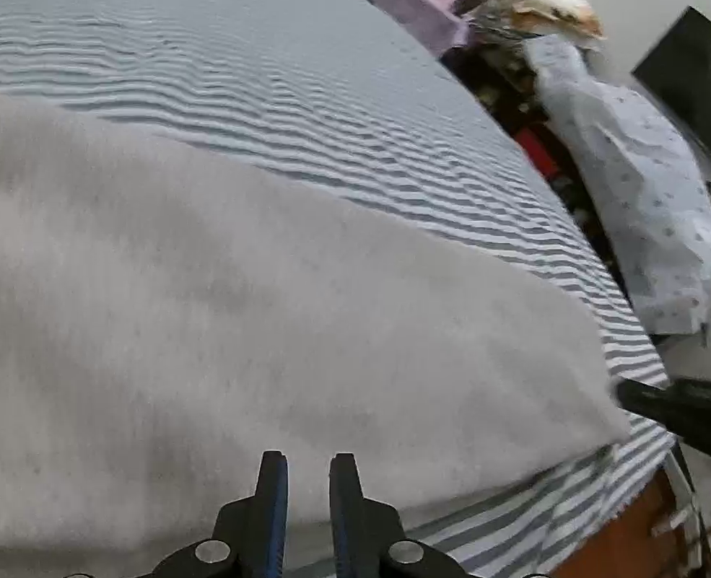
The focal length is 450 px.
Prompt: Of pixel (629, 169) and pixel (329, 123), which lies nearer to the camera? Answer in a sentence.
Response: Looking at pixel (629, 169) and pixel (329, 123), the camera sits closer to pixel (329, 123).

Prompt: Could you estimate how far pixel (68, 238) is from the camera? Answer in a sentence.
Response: Pixel (68, 238) sits 152 millimeters from the camera.

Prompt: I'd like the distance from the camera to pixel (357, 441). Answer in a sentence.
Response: Pixel (357, 441) appears at a camera distance of 186 millimeters.

